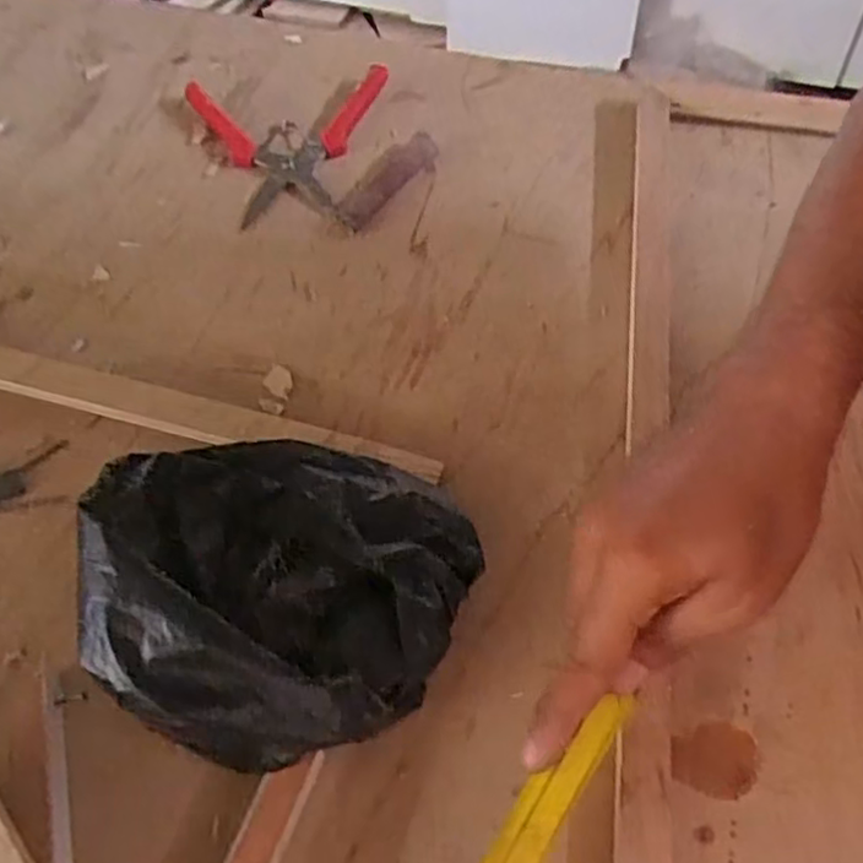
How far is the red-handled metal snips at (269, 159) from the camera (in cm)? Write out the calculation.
Edge pixels: (184, 87), (384, 87)
Actual size ≈ 14.7 cm
Size in the image = 384 − 184 = 200 px
Focal length ≈ 810 px
Depth = focal length × actual size ÷ size in the image = 810 × 14.7 ÷ 200 = 59.5 cm
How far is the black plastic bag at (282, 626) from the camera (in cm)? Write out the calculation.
Edge pixels: (77, 570), (484, 570)
Actual size ≈ 18.8 cm
Size in the image = 484 − 77 = 407 px
Depth = focal length × actual size ÷ size in the image = 810 × 18.8 ÷ 407 = 37.4 cm
